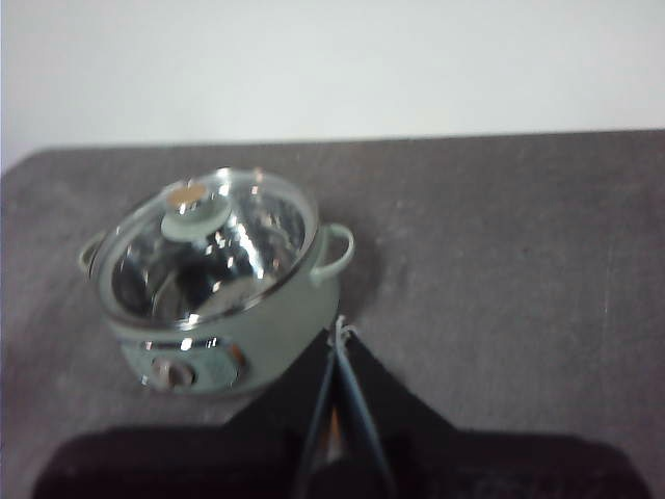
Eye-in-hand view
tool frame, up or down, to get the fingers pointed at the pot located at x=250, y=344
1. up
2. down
2
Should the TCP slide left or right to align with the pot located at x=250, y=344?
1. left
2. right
1
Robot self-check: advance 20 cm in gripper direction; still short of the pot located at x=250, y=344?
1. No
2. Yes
2
